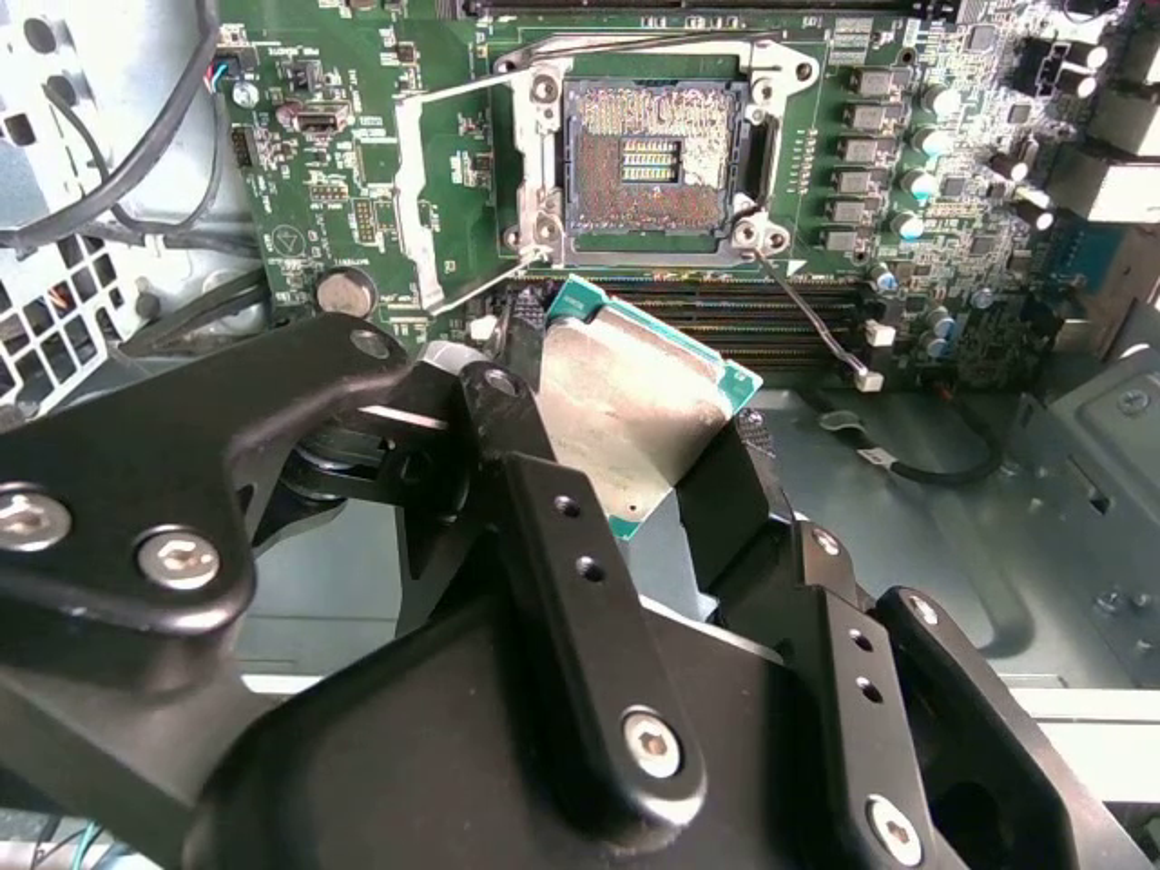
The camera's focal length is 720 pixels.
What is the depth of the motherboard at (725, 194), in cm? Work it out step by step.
True span: about 28.4 cm
Edge pixels: (251, 194), (1108, 194)
Apparent span = 1108 - 251 = 857 px
Distance from the camera = focal length * true span / apparent span = 720 * 28.4 / 857 = 23.9 cm
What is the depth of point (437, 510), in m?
0.114
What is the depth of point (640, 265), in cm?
26.5
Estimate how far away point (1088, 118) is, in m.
0.231
